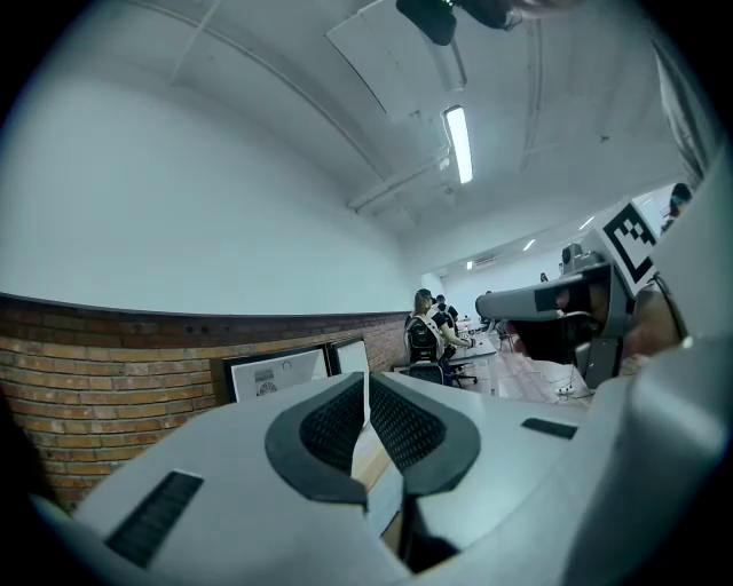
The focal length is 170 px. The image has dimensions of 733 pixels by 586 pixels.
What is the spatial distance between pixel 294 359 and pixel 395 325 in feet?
6.053

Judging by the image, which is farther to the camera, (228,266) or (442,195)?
(442,195)

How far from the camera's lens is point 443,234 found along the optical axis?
2991 mm

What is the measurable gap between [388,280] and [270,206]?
167.4 centimetres

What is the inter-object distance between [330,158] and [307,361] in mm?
2027

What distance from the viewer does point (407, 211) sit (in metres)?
2.762

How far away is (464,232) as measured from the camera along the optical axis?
9.223ft

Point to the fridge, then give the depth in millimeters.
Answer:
(276, 372), 696 millimeters

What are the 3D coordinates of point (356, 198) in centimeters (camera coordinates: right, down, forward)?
(-11.3, -109.5, 191.9)

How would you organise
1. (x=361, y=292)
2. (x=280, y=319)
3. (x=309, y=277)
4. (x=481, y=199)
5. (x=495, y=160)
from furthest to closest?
(x=481, y=199) → (x=495, y=160) → (x=361, y=292) → (x=309, y=277) → (x=280, y=319)

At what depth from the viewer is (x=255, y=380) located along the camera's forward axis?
0.610m

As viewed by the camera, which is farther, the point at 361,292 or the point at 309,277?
the point at 361,292

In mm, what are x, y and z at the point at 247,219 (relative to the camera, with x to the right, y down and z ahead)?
(-700, -422, 867)

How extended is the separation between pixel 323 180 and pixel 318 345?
176.4 cm

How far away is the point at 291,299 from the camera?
1.001 metres

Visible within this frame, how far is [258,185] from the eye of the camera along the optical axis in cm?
96.7

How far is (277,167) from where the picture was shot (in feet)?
3.793

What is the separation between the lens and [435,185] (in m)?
2.289
